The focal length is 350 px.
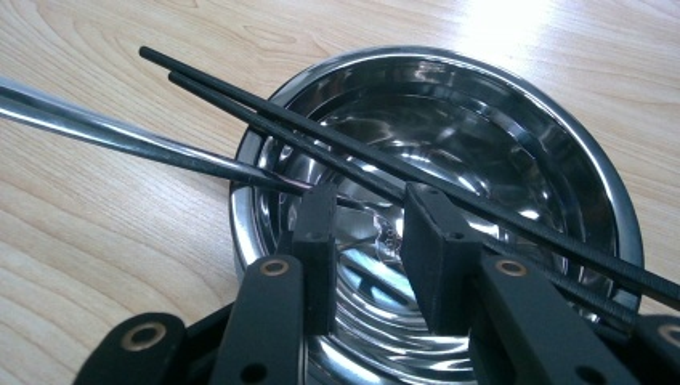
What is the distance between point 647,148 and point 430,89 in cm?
14.5

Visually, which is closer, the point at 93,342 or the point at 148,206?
the point at 93,342

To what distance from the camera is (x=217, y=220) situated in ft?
0.523

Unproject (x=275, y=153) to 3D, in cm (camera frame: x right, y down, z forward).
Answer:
(-2.0, -1.3, 11.1)

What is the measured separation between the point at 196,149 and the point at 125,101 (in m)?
0.118

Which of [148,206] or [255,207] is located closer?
[255,207]

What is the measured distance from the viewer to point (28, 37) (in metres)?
0.208

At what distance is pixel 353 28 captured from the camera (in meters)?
0.233

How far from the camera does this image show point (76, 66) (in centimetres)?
19.9

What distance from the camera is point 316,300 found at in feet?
0.246

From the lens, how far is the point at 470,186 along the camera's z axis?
16.5 centimetres

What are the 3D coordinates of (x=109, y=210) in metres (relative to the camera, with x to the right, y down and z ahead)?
(-0.105, 0.008, 0.158)

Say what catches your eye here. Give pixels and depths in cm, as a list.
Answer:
- bowl [562,151]: 13.5 cm

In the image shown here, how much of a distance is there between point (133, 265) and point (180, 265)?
1.9 cm

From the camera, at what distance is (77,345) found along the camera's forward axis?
0.131 metres

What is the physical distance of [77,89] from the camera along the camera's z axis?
0.627 ft

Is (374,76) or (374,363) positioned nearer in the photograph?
(374,363)

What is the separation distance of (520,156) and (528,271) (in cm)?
9.0
